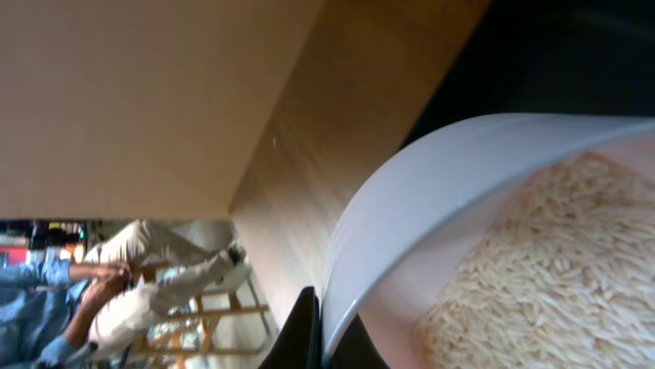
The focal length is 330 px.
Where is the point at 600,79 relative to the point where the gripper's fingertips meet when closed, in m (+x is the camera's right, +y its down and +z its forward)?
(0.153, -0.093, 0.088)

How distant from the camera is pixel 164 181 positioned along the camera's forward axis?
0.417 m

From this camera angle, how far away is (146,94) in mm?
343

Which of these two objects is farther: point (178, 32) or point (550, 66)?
point (178, 32)

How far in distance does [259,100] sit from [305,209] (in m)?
0.154

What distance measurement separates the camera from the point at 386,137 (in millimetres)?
297

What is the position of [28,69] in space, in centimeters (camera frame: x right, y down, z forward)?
(-25.7, -10.0, 28.1)

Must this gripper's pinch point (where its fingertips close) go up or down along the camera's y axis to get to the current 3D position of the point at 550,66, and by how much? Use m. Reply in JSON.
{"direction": "up", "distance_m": 0.107}

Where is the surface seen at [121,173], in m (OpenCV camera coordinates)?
(-0.239, -0.014, 0.380)

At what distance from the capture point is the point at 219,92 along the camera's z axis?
1.264 feet

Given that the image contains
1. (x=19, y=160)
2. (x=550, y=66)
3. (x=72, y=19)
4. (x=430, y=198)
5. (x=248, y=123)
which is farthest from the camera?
(x=248, y=123)

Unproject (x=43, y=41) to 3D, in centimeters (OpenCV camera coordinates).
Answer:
(-23.9, -12.1, 27.6)

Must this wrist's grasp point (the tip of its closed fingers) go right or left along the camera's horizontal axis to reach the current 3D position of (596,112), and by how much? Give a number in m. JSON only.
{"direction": "right", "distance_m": 0.150}

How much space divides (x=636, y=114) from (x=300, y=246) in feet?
0.984

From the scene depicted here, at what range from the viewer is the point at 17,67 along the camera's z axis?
0.910 ft

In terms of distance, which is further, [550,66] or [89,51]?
[89,51]

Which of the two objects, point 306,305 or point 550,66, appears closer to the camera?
point 306,305

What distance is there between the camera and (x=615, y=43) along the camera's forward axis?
0.590ft

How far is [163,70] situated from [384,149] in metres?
0.238

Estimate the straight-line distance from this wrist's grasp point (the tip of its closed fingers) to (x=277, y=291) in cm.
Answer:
32.7

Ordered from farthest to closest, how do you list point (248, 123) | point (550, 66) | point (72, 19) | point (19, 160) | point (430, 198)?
point (248, 123), point (19, 160), point (72, 19), point (550, 66), point (430, 198)

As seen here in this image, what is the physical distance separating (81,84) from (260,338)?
1.732m

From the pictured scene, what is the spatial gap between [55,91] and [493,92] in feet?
1.218

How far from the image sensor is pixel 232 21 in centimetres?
34.3

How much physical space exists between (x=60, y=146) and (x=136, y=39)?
0.437ft

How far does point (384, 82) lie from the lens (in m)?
0.304

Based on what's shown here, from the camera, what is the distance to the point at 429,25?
0.273 meters
